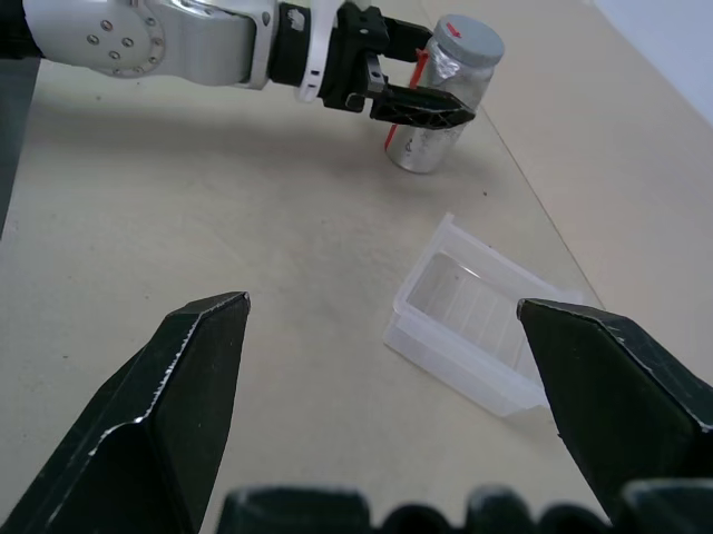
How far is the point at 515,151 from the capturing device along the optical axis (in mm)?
445

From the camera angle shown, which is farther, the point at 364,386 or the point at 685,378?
the point at 364,386

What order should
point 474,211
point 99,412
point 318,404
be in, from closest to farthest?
point 99,412 → point 318,404 → point 474,211

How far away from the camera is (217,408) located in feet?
0.262

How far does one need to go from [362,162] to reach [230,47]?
14.4cm

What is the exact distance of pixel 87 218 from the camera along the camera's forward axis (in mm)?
281

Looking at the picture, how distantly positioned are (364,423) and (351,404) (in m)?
0.013

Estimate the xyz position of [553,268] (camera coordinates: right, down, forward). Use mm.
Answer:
(166, 1, 360)

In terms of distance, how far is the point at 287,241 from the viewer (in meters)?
0.311

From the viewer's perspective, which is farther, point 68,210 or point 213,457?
point 68,210

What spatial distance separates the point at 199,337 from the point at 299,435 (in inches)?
7.22

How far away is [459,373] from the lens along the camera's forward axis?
0.270m

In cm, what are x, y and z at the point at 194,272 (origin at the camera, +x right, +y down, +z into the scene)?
(-9.9, 0.3, 27.9)

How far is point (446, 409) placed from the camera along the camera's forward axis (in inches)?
10.52

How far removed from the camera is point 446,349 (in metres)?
0.267

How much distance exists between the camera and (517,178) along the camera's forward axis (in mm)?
422

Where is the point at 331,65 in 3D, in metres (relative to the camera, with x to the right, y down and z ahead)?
(-0.013, -0.134, 0.289)

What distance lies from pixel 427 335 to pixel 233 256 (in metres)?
0.136

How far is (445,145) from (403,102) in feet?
0.252

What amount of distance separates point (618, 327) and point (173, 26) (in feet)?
0.917

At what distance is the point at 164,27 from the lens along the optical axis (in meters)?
0.255

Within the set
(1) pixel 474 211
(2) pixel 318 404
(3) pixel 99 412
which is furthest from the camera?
(1) pixel 474 211
